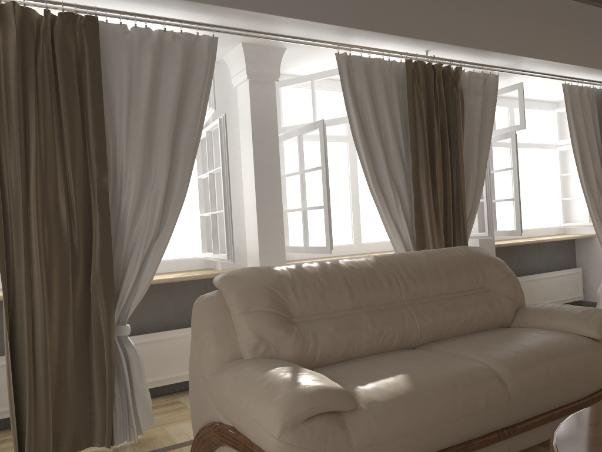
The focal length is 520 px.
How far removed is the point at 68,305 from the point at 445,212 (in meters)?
2.59

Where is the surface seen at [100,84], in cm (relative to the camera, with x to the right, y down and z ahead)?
(-101, -71, 262)

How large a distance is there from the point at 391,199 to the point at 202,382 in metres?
1.95

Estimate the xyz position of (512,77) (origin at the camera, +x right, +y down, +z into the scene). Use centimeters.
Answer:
(191, -134, 472)

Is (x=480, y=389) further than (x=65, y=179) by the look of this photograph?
No

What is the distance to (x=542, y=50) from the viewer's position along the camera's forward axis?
4211 mm

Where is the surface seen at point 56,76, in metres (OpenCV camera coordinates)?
(-1.20, -0.73, 2.56)

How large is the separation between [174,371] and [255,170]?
1.44 meters

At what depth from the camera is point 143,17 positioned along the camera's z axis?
2.74 m

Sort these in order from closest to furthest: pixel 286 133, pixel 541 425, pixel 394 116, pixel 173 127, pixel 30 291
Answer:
1. pixel 541 425
2. pixel 30 291
3. pixel 173 127
4. pixel 394 116
5. pixel 286 133

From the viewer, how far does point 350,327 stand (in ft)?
7.83

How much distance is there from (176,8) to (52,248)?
4.68ft

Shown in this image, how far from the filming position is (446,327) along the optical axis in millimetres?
2661

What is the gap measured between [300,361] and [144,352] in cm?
153

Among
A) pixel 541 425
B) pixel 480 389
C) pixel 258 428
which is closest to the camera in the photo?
pixel 258 428

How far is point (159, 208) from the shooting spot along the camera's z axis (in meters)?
2.80

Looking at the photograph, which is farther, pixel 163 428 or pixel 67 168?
pixel 163 428

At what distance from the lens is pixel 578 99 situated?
470 cm

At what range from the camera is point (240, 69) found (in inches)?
139

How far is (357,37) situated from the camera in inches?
136

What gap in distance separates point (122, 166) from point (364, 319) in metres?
1.47

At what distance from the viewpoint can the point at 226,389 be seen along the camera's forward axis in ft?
6.47

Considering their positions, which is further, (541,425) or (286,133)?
(286,133)
